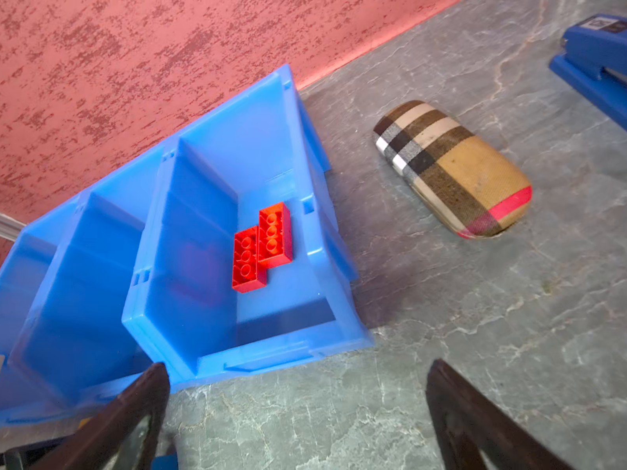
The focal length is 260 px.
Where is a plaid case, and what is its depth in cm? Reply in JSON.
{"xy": [475, 190], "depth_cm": 20.3}
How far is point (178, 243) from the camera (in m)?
0.243
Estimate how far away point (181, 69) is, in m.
0.426
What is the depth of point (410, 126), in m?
0.254
